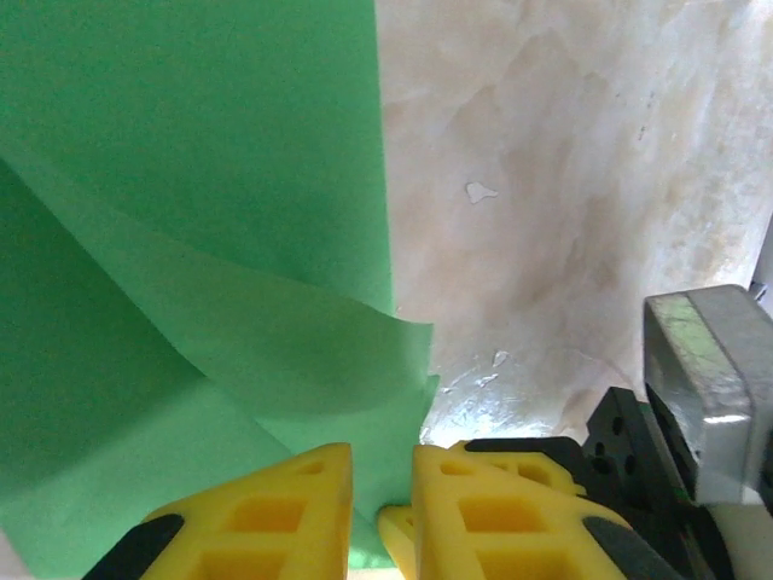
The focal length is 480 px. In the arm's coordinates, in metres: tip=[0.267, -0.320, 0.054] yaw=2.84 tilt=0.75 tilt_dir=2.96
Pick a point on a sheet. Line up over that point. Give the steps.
Sheet: at (182, 180)
Spot straight below the gripper: (290, 396)
Error right in the image ≈ -0.018 m
Error up in the image ≈ 0.053 m
Image right, in the arm's axes = (cos(yaw), sin(yaw)) = (cos(2.84), sin(2.84)) = (-0.955, 0.297)
Image up, in the arm's axes = (-sin(yaw), cos(yaw)) = (-0.297, -0.955)
Move = error right × image right + error up × image up = -0.018 × (-0.955, 0.297) + 0.053 × (-0.297, -0.955) = (0.001, -0.056) m
Goal = tip + move = (0.267, -0.320) + (0.001, -0.056) = (0.268, -0.376) m
Length of the move = √(0.001² + (-0.056)²) = 0.056 m
Lined up to begin with (within 0.02 m)? 0.056 ≥ 0.02, so no
